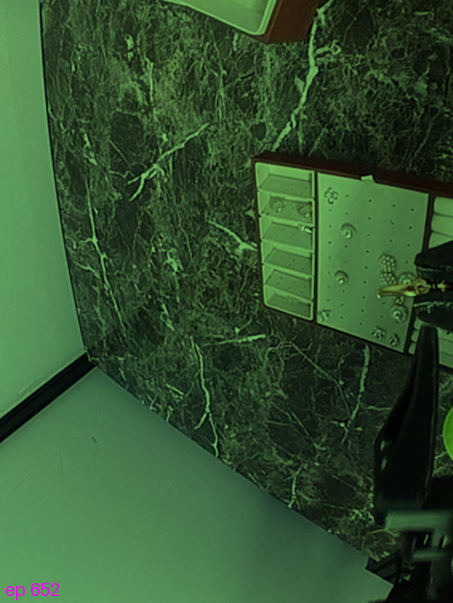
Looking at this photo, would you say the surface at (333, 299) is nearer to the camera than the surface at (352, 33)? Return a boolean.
False

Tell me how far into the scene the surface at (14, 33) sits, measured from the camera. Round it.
0.43 m from the camera.

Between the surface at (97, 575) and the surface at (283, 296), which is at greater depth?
The surface at (97, 575) is further away.

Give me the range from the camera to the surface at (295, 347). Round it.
The depth is 0.47 m.

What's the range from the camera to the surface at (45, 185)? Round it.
Looks like 0.62 m.

